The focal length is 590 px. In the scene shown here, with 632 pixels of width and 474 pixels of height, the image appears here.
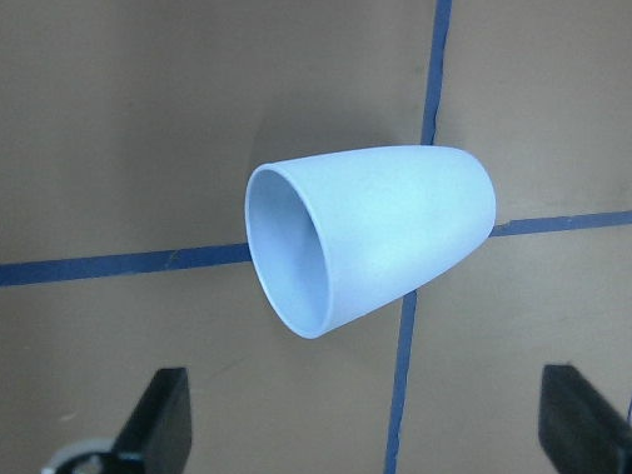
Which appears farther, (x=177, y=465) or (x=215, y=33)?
(x=215, y=33)

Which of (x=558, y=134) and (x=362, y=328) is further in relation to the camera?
(x=558, y=134)

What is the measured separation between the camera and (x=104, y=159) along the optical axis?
0.835 feet

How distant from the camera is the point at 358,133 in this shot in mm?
304

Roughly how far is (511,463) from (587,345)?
0.104 m

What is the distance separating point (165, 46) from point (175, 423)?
177mm

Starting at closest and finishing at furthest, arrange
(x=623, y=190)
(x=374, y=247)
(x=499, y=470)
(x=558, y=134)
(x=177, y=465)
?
(x=177, y=465) → (x=374, y=247) → (x=558, y=134) → (x=623, y=190) → (x=499, y=470)

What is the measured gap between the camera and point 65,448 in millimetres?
276

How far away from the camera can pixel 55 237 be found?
10.01 inches

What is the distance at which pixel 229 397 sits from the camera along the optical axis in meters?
0.313

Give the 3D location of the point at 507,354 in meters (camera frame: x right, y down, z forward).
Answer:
(0.131, 0.080, 0.399)

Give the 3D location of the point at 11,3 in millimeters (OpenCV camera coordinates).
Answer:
(-117, -90, 226)

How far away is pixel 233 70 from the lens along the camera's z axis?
268 mm

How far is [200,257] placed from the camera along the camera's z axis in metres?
0.285

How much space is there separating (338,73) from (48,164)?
0.141 metres

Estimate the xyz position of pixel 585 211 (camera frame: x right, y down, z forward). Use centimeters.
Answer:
(18.1, -1.7, 39.3)

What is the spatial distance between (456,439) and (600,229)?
0.579 ft

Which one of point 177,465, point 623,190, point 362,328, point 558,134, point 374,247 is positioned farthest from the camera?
point 623,190

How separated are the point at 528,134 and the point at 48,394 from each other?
298mm

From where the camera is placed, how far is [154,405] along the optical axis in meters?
0.123

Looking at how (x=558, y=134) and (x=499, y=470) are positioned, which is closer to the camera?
(x=558, y=134)

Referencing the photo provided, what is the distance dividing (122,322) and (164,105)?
4.05 inches

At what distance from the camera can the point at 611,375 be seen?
458mm
